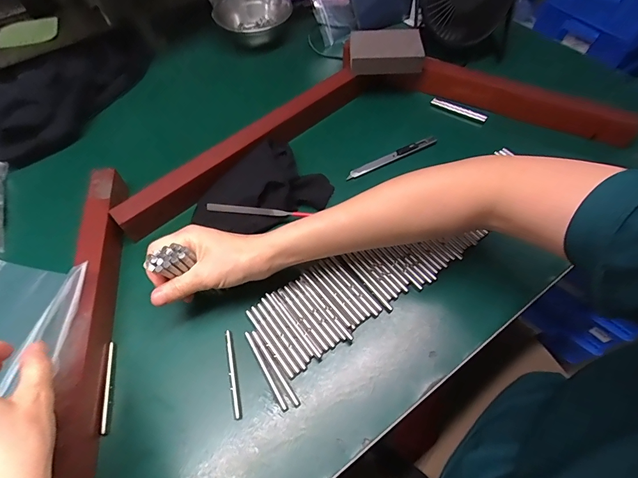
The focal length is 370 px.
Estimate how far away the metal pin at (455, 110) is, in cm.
51.1
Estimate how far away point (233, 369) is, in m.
0.328
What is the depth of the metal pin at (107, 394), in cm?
32.8
